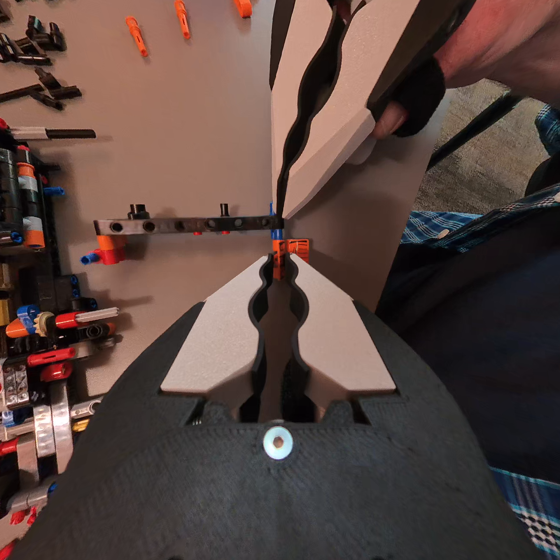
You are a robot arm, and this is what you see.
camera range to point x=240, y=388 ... 0.069 meters.
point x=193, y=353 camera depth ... 0.073 meters.
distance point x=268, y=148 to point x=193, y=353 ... 0.158 meters.
